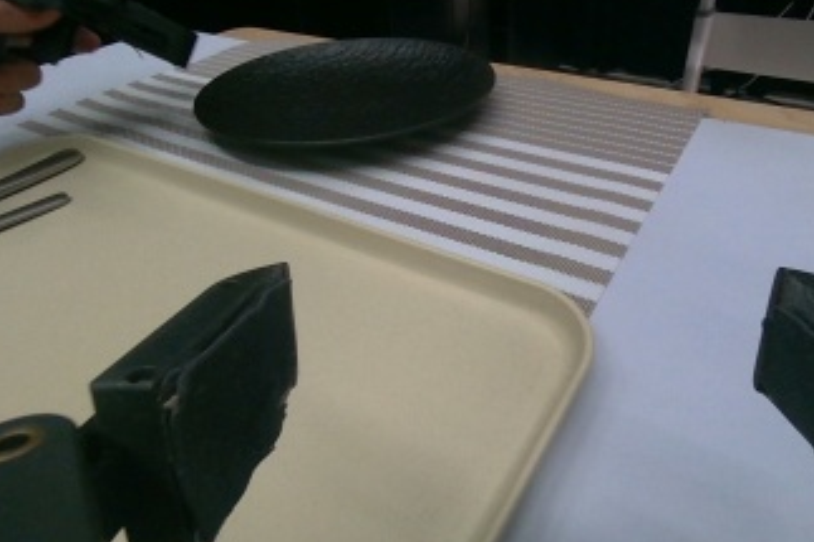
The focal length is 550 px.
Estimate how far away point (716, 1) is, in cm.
150.4
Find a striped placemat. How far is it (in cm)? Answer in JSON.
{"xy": [525, 187], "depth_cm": 30.8}
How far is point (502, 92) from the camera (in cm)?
42.4
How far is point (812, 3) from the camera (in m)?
1.532
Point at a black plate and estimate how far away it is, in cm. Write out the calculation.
Location: (346, 92)
Edges: (194, 107), (492, 77)
Span in the image = sqrt((492 - 194)**2 + (107 - 77)**2) = 300 px
Actual span ~ 20.4 cm
Depth = focal length * actual span / span in the image = 550 * 20.4 / 300 = 37.4 cm
